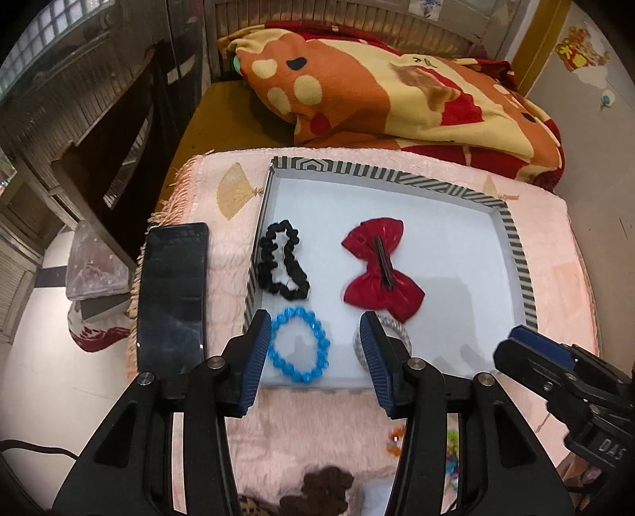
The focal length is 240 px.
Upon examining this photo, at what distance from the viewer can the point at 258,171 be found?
0.268 meters

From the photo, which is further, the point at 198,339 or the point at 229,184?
the point at 229,184

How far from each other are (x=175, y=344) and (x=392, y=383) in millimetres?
195

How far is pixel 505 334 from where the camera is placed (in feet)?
0.739

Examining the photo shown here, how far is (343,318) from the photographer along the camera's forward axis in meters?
0.219

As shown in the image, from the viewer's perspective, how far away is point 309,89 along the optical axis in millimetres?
217

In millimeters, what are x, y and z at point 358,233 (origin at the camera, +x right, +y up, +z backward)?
(44, 26, -245)

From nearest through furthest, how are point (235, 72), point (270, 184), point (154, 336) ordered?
1. point (154, 336)
2. point (270, 184)
3. point (235, 72)

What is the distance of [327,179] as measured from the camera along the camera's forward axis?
0.276 metres

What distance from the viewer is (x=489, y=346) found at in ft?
0.717

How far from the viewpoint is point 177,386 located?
0.068m

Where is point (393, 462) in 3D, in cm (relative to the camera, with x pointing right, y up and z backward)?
(7.6, -19.5, -16.5)

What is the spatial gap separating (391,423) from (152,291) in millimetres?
261

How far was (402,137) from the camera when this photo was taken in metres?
0.286

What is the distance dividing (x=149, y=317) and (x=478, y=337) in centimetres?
34.7

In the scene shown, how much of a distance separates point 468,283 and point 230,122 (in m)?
0.414

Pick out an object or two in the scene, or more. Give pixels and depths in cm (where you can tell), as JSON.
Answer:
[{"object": "black phone", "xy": [173, 294], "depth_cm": 20.5}, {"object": "grey woven ring", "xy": [401, 330]}, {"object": "red bow clip", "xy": [381, 270], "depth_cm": 22.5}, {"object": "black scrunchie", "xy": [282, 264], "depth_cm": 23.3}, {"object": "blue bead bracelet", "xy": [302, 345]}, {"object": "wooden chair", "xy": [99, 131]}]

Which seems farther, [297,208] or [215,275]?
[297,208]
